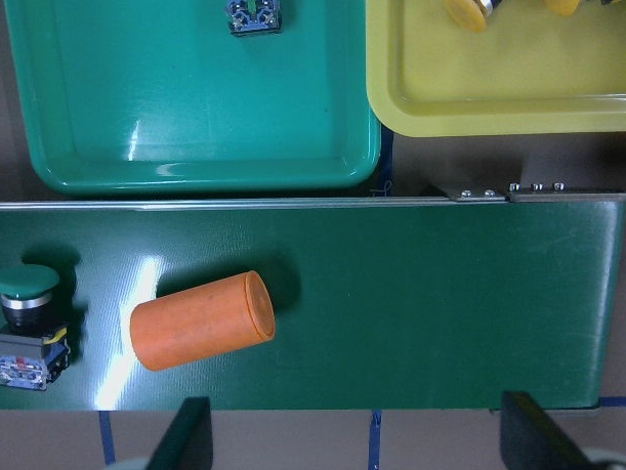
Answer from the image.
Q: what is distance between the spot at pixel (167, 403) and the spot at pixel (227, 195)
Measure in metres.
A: around 0.158 m
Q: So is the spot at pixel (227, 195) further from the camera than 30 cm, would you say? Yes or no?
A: yes
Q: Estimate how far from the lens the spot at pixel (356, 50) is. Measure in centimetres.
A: around 33.2 cm
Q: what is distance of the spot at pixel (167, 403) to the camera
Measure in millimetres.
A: around 346 mm
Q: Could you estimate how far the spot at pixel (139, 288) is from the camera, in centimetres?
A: around 32.4 cm
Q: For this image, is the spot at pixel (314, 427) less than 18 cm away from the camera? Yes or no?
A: no
